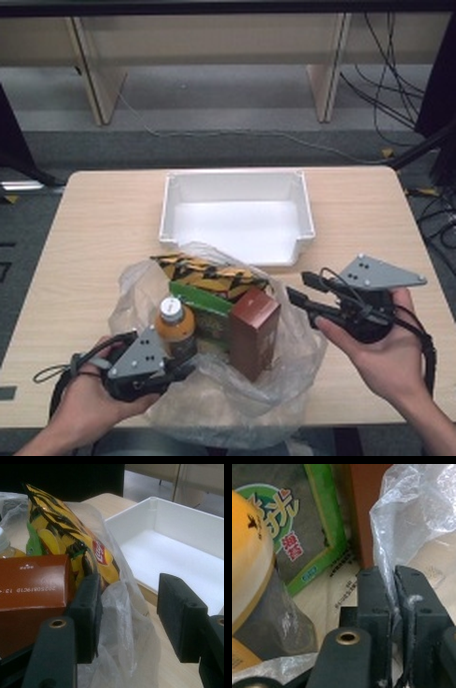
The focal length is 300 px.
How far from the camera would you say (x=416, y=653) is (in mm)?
79

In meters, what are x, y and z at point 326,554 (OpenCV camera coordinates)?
(-0.012, -0.016, 0.215)

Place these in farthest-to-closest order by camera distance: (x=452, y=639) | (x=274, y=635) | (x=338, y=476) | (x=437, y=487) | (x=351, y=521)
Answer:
1. (x=351, y=521)
2. (x=338, y=476)
3. (x=437, y=487)
4. (x=274, y=635)
5. (x=452, y=639)

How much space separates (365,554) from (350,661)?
0.146 m

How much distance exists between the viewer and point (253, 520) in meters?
0.091

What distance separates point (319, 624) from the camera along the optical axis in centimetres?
20.5

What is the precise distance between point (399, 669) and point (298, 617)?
70 mm

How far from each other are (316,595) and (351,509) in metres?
0.073

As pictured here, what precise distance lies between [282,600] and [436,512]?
71 millimetres

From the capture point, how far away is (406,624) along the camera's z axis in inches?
3.35

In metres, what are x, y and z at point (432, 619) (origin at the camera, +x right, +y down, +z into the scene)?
(0.023, 0.012, 0.077)

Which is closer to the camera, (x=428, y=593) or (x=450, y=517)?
(x=428, y=593)

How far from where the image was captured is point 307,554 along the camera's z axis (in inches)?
7.85

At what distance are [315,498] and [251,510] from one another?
8.5cm

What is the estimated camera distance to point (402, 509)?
0.112 meters

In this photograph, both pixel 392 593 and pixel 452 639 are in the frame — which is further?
pixel 392 593

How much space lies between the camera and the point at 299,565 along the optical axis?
0.654 feet

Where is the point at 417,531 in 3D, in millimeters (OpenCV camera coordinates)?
(30, -18, 119)

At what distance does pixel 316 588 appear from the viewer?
0.221 meters

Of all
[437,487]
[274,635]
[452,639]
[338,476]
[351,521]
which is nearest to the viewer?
[452,639]

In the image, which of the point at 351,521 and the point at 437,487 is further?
the point at 351,521

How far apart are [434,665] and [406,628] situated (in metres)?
0.013

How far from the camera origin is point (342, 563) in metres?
0.230
